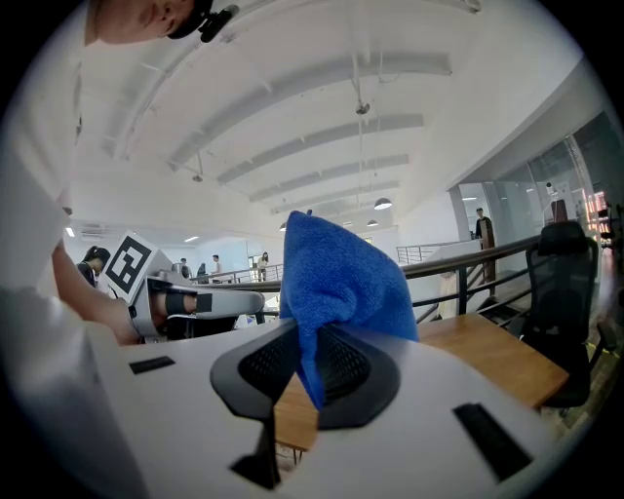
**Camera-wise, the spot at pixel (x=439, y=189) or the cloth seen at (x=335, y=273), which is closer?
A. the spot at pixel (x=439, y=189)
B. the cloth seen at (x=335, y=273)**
B. the cloth seen at (x=335, y=273)

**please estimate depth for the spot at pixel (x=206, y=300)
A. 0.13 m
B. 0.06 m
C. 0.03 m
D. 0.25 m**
A. 0.13 m

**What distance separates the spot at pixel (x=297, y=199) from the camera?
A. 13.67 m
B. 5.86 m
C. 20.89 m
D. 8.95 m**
B. 5.86 m

